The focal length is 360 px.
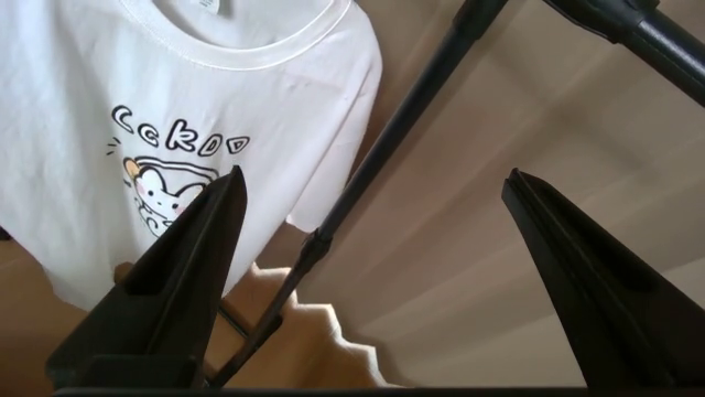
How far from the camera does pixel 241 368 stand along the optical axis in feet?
3.392

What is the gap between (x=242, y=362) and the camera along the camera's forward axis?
1.031 meters

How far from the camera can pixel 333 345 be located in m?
1.169

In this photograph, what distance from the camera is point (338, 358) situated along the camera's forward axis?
115.2cm

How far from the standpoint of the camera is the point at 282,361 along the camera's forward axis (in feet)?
3.559

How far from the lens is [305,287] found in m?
1.208

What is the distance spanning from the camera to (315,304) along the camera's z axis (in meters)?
1.226

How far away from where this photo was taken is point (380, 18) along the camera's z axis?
54.4 cm
